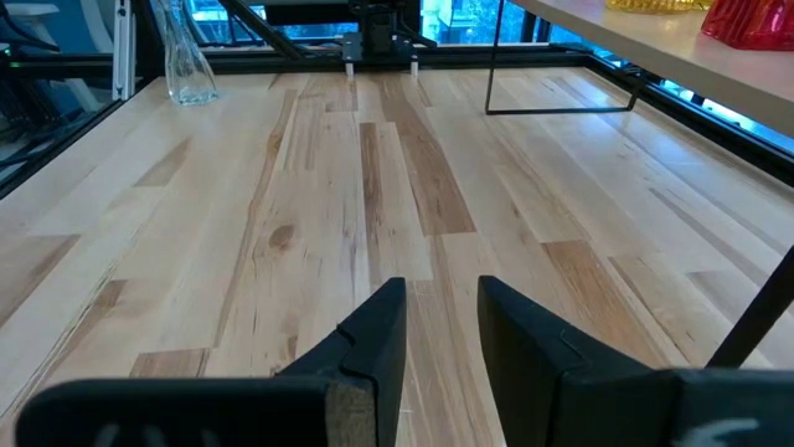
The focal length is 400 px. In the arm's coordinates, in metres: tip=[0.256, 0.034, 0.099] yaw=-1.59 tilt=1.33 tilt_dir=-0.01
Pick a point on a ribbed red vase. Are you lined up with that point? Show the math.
Ribbed red vase: at (751, 24)
Going straight down, the gripper lands: below the picture
Error right in the picture ≈ 0.171 m
Error up in the picture ≈ 0.154 m
Picture right, in the arm's axes = (cos(yaw), sin(yaw)) = (cos(-1.59), sin(-1.59)) = (-0.019, -1.000)
Picture up, in the arm's axes = (-sin(yaw), cos(yaw)) = (1.000, -0.019)
Move = error right * picture right + error up * picture up = 0.171 * (-0.019, -1.000) + 0.154 * (1.000, -0.019) = (0.151, -0.174) m
Target = tip + move = (0.256, 0.034) + (0.151, -0.174) = (0.407, -0.140) m
Length of the move = sqrt(0.151^2 + (-0.174)^2) = 0.230 m
Lined up (within 0.02 m)? 0.230 >= 0.02, so no
